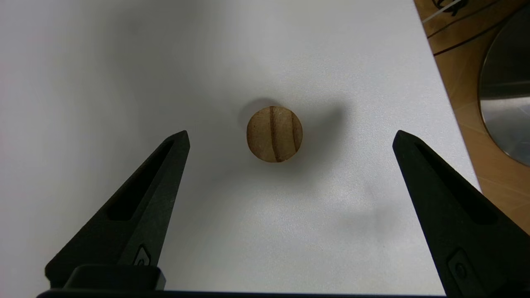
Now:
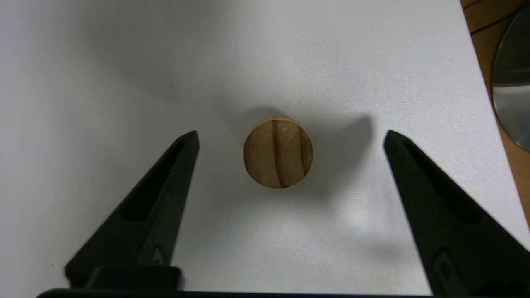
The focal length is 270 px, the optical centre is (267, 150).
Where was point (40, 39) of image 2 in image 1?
[78, 42]
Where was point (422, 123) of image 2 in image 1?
[392, 112]
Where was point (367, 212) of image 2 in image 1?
[349, 188]
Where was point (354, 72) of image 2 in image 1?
[336, 70]
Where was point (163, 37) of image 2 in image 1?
[180, 40]
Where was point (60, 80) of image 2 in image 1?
[92, 75]
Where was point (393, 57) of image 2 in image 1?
[367, 58]
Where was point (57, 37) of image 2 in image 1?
[92, 40]
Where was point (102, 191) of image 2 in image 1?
[122, 170]
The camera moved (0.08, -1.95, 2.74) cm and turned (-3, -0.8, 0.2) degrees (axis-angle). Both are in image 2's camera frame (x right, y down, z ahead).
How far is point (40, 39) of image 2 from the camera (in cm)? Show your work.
In image 1: (78, 42)
Lens distortion: small
With the camera's turn undone = (78, 42) rotated by (3, 0.8, -0.2) degrees = (79, 27)
Parallax in x = 79 - 40 = 39 px
Pixels from centre = 79 - 267 = -188 px
Depth = (focal length * move right - pixels from centre * move ahead) / parallax = (270 * 0.08 - (-188) * 2.74) / 39 = (21.6 - (-515.12)) / 39 = 536.72 / 39 = 13.8 cm
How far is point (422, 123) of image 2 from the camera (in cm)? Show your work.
In image 1: (392, 112)
Lens distortion: small
With the camera's turn undone = (392, 112) rotated by (3, 0.8, -0.2) degrees = (398, 97)
Parallax in y = 97 - 123 = -26 px
Pixels from centre = 97 - 150 = -53 px
Depth = (focal length * move down - pixels from centre * move ahead) / parallax = (270 * (-1.95) - (-53) * 2.74) / (-26) = (-526.5 - (-145.22)) / (-26) = -381.28 / (-26) = 14.7 cm
